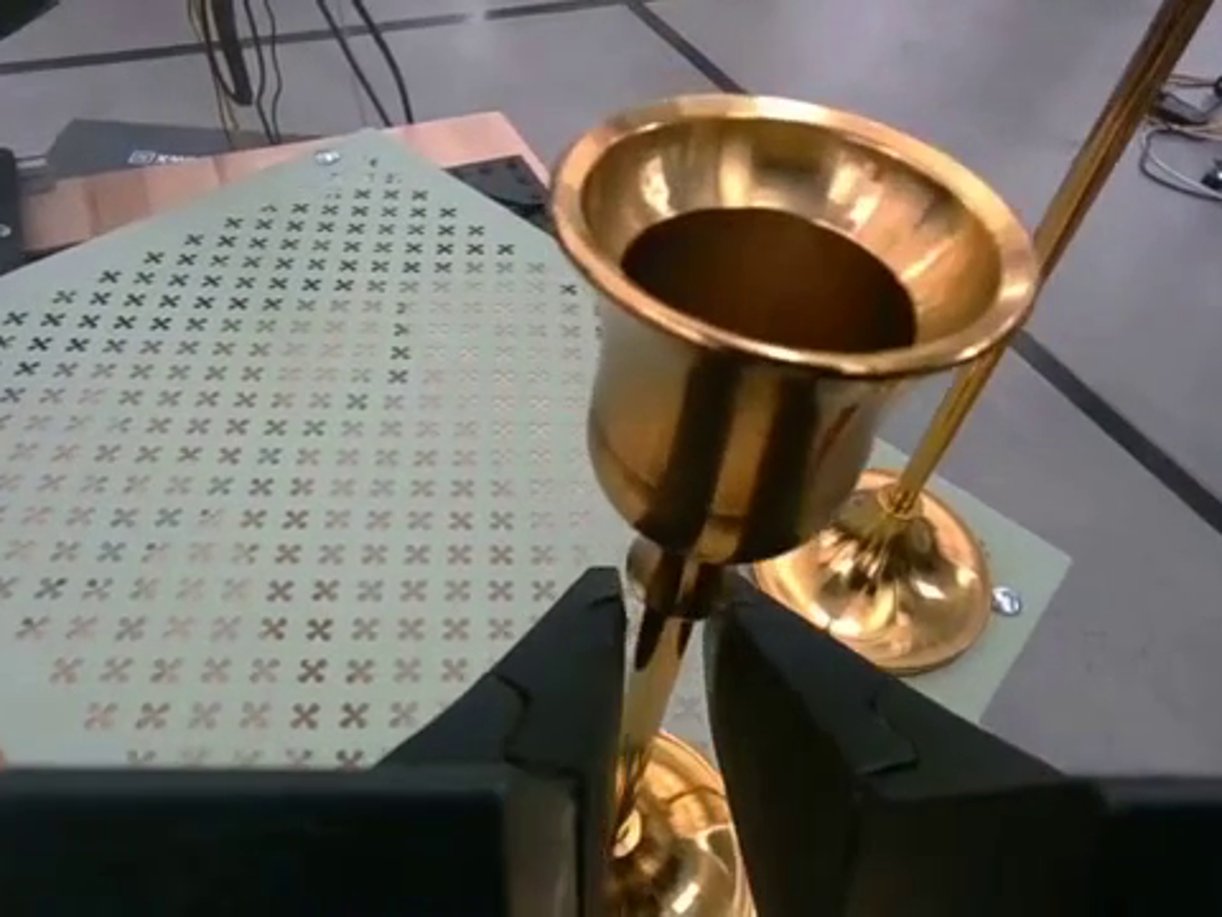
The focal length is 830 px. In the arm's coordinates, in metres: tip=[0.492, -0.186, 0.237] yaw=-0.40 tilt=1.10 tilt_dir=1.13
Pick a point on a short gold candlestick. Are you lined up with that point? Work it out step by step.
Short gold candlestick: at (793, 281)
Spot straight below the gripper: (602, 842)
Gap right in the image ≈ 0.008 m
Gap up in the image ≈ 0.013 m
Image right, in the arm's axes = (cos(yaw), sin(yaw)) = (cos(-0.40), sin(-0.40)) = (0.921, -0.389)
Image up, in the arm's axes = (-sin(yaw), cos(yaw)) = (0.389, 0.921)
Move = gap right · image right + gap up · image up = 0.008 · (0.921, -0.389) + 0.013 · (0.389, 0.921) = (0.012, 0.009) m
New position = tip + move = (0.492, -0.186) + (0.012, 0.009) = (0.504, -0.177) m
Length of the move = √(0.012² + 0.009²) = 0.015 m
Lined up (within 0.02 m)? 0.015 < 0.02, so yes
